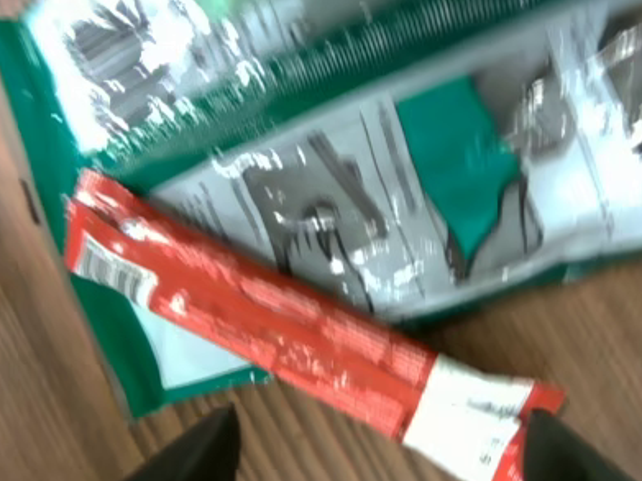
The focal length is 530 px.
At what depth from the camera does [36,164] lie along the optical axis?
0.185 metres

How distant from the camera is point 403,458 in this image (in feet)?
0.512

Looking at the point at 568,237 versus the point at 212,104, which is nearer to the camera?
the point at 568,237

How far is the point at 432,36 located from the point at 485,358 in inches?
3.37

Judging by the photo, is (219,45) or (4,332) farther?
(4,332)

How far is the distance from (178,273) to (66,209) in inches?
2.14

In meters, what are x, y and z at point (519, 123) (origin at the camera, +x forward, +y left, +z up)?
(0.119, -0.046, 0.027)

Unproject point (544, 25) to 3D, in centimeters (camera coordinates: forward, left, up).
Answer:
(11.6, -5.1, 4.9)

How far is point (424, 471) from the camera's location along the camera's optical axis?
0.504 ft

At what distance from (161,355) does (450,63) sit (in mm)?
130

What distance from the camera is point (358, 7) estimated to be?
13.4cm

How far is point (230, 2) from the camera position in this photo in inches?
5.87

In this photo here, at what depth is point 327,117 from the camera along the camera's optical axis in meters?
0.141

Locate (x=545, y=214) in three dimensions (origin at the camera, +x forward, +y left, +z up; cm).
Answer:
(11.7, -5.2, 0.6)

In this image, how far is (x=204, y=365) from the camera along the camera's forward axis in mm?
174

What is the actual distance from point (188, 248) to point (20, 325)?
107 mm

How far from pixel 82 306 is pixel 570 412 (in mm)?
154

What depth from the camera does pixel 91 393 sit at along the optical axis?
0.681ft

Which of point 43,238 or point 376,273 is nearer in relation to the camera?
point 376,273

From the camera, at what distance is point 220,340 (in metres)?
0.156

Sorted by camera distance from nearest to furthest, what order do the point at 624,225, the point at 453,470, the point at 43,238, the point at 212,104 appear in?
1. the point at 624,225
2. the point at 453,470
3. the point at 212,104
4. the point at 43,238

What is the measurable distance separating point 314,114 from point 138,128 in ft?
0.197

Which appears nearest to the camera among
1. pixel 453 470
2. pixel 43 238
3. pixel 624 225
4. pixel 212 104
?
pixel 624 225
